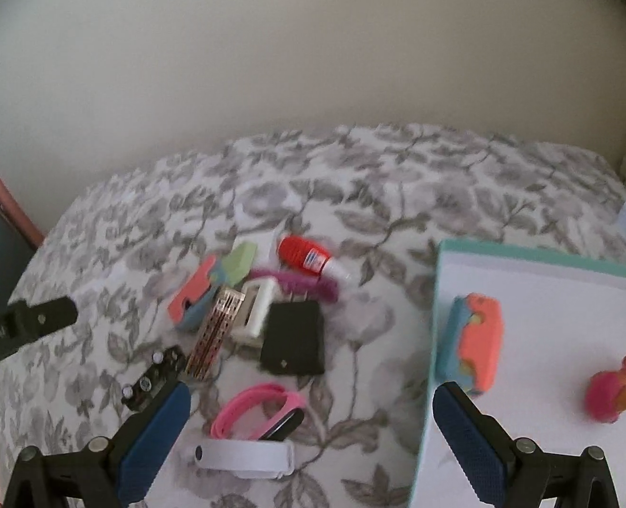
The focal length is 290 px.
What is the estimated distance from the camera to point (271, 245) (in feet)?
0.871

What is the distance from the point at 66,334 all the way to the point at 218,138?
455 mm

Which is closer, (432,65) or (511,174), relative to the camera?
(511,174)

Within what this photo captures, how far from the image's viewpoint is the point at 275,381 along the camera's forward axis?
20.6 cm

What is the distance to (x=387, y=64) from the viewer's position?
391 mm

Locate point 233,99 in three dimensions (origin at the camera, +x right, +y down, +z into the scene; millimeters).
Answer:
(-147, -298, 489)

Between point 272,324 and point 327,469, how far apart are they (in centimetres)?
11.1

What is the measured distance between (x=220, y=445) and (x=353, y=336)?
0.411 feet

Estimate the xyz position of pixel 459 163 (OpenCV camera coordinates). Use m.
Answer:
(0.186, -0.123, 0.332)

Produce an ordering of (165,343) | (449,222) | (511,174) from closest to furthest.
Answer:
(165,343) < (449,222) < (511,174)

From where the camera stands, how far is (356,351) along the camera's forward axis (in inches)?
8.20

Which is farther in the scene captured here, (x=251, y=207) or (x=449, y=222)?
(x=251, y=207)

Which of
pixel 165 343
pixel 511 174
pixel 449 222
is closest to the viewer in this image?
pixel 165 343

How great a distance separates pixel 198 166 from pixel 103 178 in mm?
459

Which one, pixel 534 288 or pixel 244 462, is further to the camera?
pixel 534 288

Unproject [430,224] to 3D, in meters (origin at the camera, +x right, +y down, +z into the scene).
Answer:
(0.115, -0.031, 0.273)

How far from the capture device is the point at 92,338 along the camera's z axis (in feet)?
0.913

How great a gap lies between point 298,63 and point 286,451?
522 mm

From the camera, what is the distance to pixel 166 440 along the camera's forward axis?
0.072 metres

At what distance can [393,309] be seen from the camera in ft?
0.735

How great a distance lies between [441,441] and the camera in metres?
0.148

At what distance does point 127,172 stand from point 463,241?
0.726 metres

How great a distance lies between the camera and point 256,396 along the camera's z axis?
19.1cm
